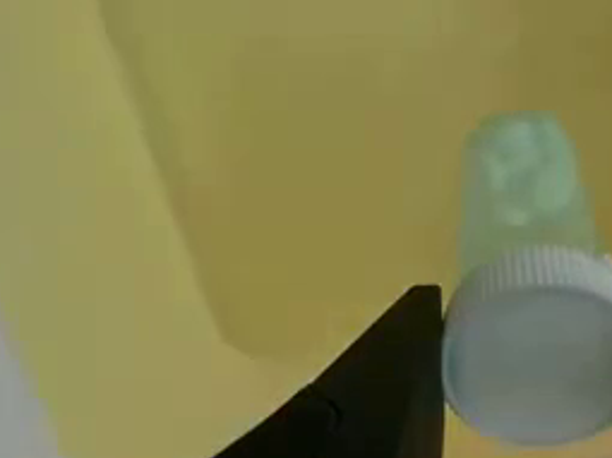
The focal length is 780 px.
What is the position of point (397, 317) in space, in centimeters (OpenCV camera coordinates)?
(1.1, 1.1, 9.4)

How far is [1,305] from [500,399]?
168mm

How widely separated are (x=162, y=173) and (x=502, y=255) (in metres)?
0.13

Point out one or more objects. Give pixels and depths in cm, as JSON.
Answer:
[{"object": "medicine bottle", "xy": [538, 329], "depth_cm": 9.0}]

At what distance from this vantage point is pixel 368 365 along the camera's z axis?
81mm

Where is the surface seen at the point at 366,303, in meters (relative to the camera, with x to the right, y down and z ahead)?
(0.017, 0.020, 0.211)

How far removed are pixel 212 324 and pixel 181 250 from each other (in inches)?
0.86

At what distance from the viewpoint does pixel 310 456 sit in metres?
0.06

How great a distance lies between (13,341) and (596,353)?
17.8cm

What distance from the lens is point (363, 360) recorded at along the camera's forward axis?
0.270 feet

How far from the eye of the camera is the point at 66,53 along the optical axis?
20.8 cm

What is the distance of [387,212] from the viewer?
205mm

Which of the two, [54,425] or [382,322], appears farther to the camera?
[54,425]

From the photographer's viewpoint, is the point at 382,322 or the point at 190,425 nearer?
the point at 382,322

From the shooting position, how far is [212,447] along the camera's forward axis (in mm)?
229

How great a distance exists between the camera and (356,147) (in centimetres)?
20.2

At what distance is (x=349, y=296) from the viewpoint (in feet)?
0.69
